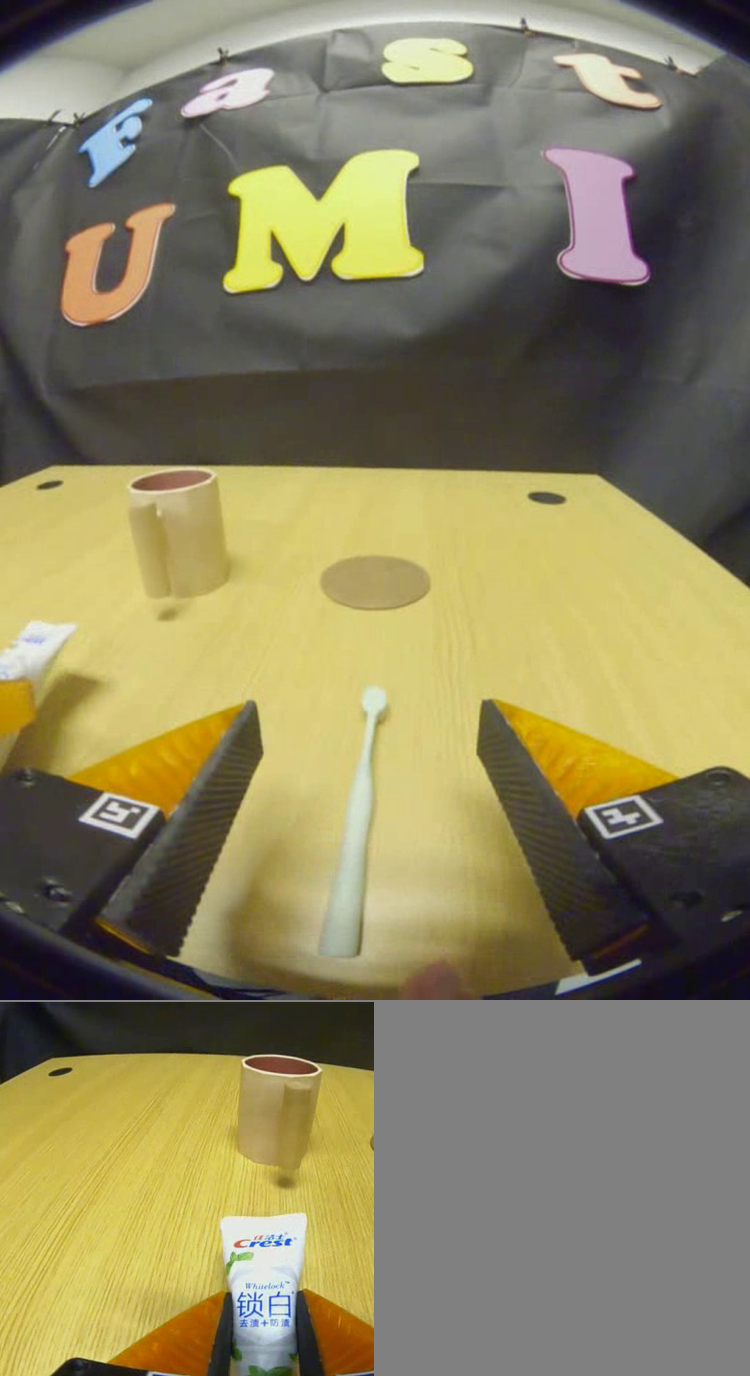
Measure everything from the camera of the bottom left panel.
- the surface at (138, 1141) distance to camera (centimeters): 30.8
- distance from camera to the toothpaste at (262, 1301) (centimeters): 12.9
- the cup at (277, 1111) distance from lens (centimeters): 22.2
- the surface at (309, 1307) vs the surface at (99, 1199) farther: surface at (99, 1199)
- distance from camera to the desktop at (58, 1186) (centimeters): 25.8
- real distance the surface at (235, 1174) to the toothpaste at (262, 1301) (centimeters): 14.8
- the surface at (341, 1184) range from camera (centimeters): 23.4
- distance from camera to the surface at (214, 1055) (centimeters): 56.8
